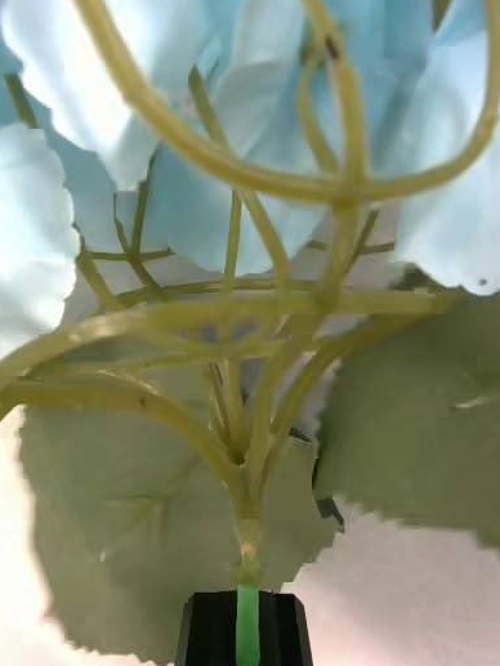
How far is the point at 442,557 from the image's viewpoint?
145 millimetres

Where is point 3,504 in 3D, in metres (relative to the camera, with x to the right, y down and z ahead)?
(-0.071, 0.050, 0.142)

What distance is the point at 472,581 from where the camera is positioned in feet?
0.477

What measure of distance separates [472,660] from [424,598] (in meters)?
0.025

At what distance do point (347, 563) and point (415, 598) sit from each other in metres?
0.023

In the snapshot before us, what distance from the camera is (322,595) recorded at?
14.5 centimetres

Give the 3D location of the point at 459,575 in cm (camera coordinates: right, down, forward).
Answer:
(6.2, 7.2, 14.5)

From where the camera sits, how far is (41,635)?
144mm

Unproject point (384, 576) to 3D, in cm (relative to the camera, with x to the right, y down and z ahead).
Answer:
(4.0, 7.2, 14.5)

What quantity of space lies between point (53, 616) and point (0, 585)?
0.059 ft

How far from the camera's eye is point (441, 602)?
0.146 m

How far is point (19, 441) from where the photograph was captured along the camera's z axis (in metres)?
0.140

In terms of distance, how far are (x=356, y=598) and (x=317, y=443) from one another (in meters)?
0.054

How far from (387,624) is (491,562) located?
0.118ft

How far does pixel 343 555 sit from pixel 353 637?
1.02 inches

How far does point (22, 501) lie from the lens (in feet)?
0.464

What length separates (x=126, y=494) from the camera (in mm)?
123

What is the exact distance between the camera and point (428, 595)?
146mm
